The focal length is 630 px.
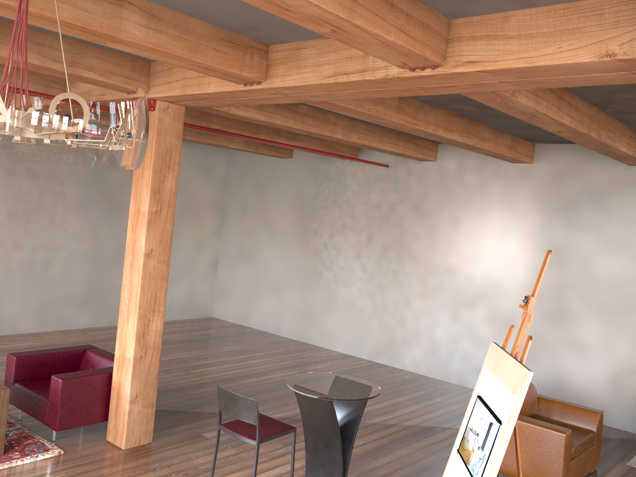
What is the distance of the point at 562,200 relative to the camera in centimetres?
794

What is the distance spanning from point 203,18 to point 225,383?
514cm

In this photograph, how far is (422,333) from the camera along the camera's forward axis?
364 inches

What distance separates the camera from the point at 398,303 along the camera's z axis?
9544mm

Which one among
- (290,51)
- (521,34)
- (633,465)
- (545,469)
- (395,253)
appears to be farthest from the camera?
(395,253)

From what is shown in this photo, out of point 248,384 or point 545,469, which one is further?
point 248,384

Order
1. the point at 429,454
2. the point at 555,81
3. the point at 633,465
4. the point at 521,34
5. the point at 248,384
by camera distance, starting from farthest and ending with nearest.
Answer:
the point at 248,384 → the point at 429,454 → the point at 633,465 → the point at 555,81 → the point at 521,34

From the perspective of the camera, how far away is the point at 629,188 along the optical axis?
742 cm

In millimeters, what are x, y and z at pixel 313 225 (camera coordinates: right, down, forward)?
(-71, -220, 10701)

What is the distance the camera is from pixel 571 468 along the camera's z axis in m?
5.52

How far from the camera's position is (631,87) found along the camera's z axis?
466cm

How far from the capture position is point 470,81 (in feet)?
12.0

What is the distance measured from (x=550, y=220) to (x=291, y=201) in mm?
4622

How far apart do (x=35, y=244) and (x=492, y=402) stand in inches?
320

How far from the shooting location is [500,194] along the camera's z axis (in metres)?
8.50

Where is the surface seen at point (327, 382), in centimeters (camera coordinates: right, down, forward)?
(7, 111, 493)

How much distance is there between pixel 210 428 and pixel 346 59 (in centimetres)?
404

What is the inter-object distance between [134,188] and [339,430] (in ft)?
9.15

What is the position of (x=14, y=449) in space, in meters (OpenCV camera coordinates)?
(-2.53, 1.75, 5.42)

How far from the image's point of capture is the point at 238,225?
39.2 feet

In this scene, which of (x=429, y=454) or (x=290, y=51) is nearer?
(x=290, y=51)

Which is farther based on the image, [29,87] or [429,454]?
[429,454]

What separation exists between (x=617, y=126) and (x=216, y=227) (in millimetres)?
7924
